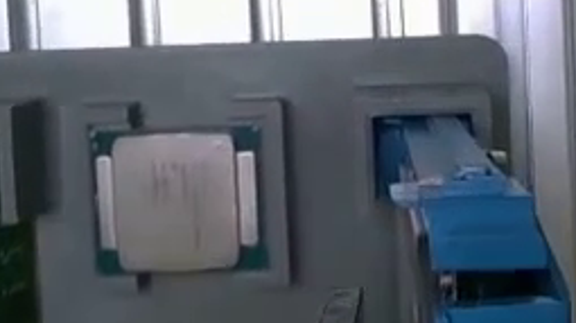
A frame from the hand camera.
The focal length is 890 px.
the small silvery chip at (172, 181) depth (from camera) - 27cm.
the small silvery chip at (172, 181) measured width - 4cm.
